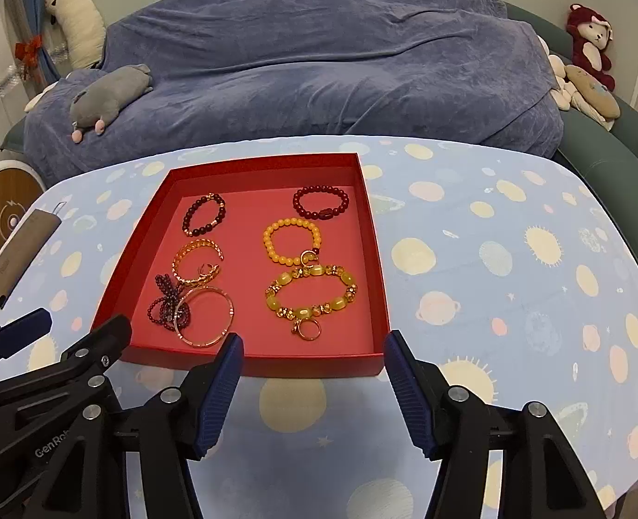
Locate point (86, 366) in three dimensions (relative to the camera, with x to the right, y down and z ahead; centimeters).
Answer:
(-9.3, 4.2, 8.1)

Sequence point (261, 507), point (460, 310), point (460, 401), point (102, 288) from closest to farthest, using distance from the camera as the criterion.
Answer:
point (460, 401) → point (261, 507) → point (460, 310) → point (102, 288)

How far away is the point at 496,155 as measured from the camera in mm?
425

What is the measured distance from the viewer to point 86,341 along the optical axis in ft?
0.310

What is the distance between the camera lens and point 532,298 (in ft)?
0.805

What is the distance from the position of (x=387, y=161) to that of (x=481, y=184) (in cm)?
14.6

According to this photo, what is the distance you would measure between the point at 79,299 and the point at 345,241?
334 millimetres

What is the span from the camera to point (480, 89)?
77.6 cm

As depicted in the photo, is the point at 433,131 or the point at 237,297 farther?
the point at 433,131

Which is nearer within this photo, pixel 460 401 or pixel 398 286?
pixel 460 401

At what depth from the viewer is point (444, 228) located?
0.309 meters

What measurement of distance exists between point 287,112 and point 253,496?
0.883 meters

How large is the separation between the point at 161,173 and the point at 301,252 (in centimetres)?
31.0

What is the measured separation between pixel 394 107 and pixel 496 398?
83.3cm

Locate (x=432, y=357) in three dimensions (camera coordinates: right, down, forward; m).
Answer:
(0.096, 0.081, 0.219)

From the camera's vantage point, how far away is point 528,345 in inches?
8.44

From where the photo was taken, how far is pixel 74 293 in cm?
26.9

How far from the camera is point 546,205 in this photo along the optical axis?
1.116ft

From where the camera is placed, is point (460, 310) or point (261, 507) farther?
point (460, 310)

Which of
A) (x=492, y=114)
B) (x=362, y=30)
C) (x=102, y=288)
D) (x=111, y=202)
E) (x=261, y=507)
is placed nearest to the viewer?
(x=261, y=507)

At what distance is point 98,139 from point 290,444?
116.4 cm

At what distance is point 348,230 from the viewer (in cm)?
30.7

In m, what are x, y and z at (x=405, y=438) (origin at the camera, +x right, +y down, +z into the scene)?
(0.066, 0.134, 0.179)
